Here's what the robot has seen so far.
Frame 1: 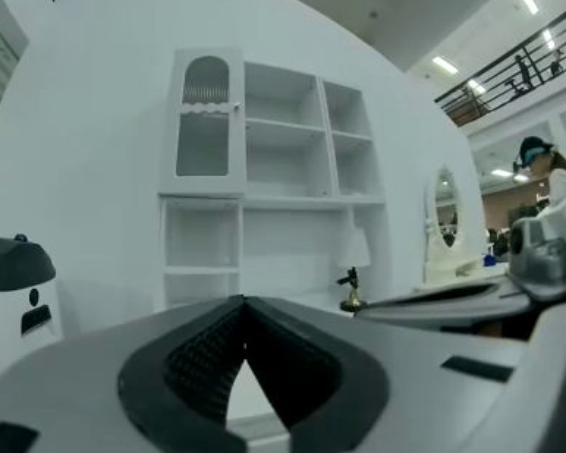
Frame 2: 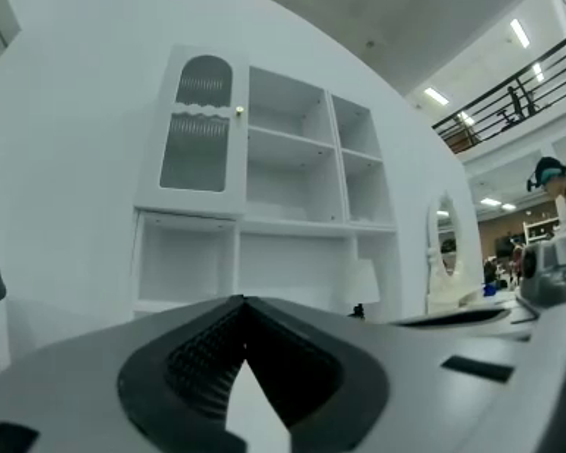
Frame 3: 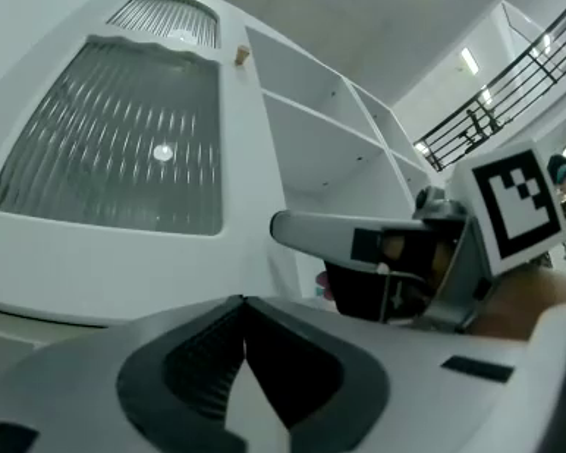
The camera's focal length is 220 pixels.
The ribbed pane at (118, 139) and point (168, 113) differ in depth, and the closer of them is the ribbed pane at (118, 139).
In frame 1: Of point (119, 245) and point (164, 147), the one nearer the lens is point (164, 147).
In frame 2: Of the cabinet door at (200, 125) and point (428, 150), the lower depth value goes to the cabinet door at (200, 125).
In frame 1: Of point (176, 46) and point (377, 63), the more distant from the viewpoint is point (377, 63).
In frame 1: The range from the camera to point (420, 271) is 149 cm.
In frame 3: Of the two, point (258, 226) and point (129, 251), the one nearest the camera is point (129, 251).
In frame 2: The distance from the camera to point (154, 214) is 52 cm.
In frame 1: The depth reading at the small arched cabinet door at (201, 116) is 71 cm.
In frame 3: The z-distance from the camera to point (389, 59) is 405 cm.
